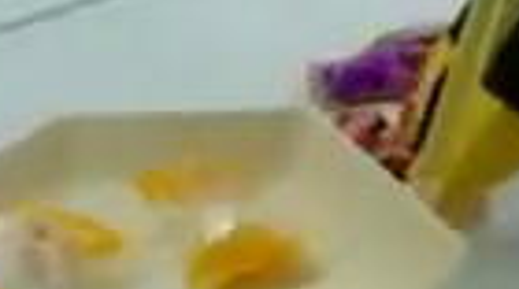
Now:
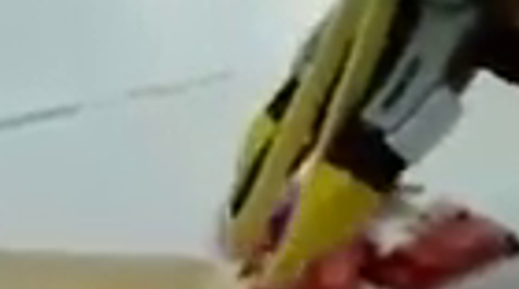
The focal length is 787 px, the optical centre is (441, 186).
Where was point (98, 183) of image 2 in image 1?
[180, 51]
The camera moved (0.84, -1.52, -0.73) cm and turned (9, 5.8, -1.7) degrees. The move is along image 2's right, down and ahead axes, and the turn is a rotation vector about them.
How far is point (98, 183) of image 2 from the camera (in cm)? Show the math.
In image 1: (180, 51)
Lens distortion: too large to triangulate
Estimated depth ≈ 45.6 cm
